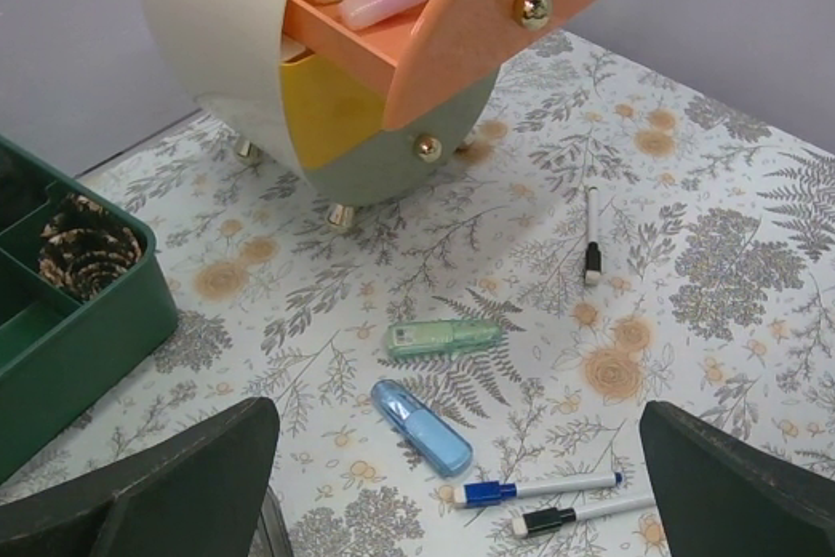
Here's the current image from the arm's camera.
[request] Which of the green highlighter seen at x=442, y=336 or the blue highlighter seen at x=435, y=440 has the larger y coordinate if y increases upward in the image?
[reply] the green highlighter
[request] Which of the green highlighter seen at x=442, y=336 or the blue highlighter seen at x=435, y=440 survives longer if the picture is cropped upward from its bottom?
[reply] the green highlighter
